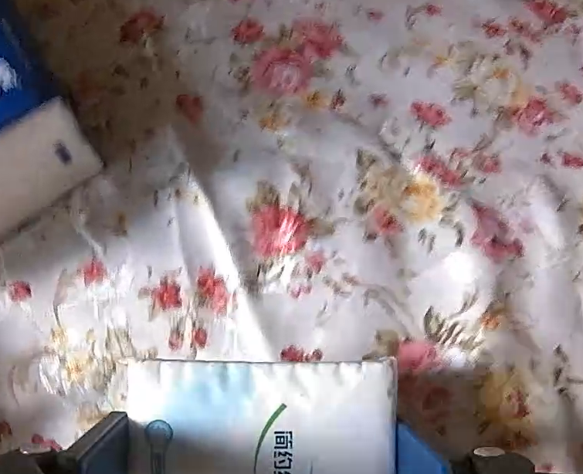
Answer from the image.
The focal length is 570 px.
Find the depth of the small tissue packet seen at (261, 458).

4.7 inches

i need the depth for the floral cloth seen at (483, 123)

9.2 inches

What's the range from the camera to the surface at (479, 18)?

10.5 inches

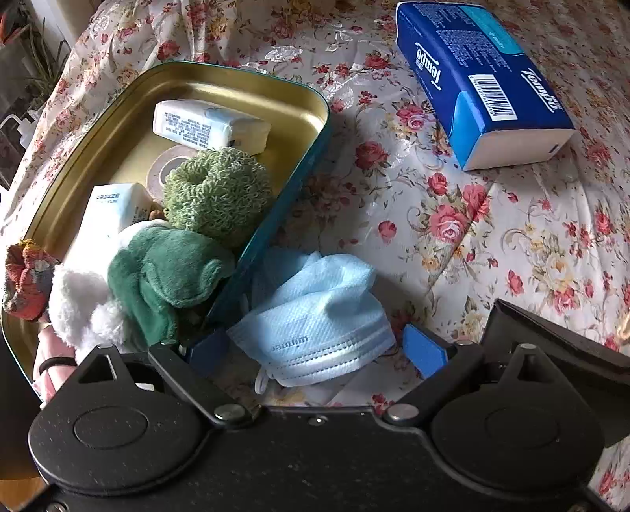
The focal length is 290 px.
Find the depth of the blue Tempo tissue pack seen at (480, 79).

5.7 inches

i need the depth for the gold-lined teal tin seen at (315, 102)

7.7 inches

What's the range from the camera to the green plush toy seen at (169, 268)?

4.7 inches

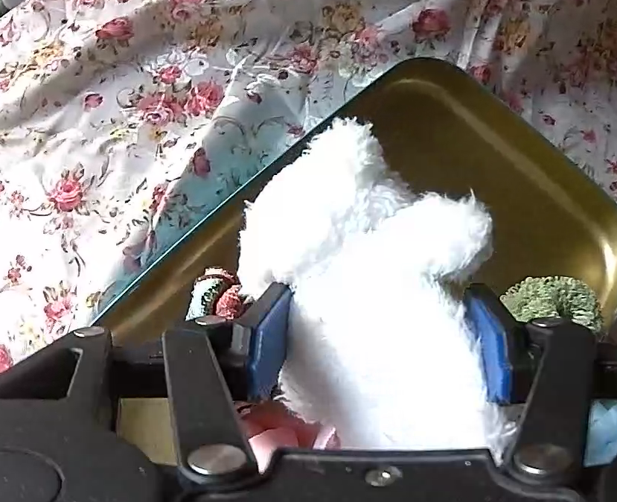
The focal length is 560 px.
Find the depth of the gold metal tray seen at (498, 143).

13.4 inches

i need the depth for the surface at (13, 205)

11.4 inches

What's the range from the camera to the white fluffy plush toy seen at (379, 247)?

5.3 inches

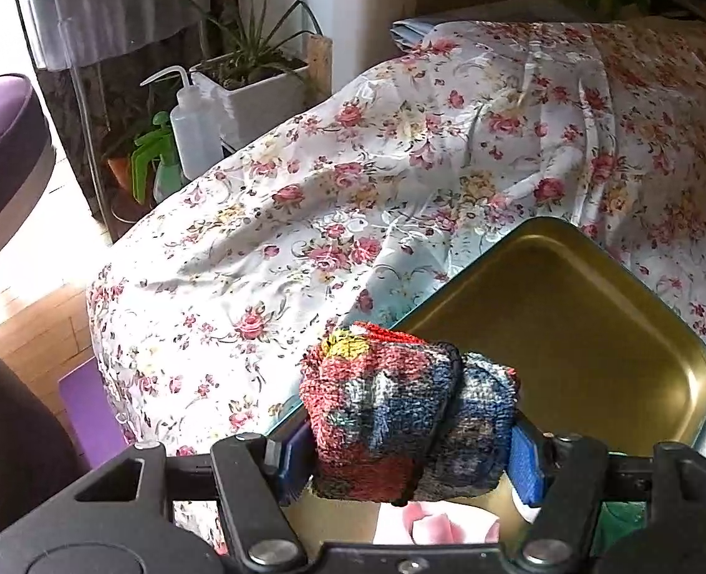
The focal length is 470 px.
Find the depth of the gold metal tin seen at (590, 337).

12.0 inches

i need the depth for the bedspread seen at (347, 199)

15.1 inches

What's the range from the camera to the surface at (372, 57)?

17.8 inches

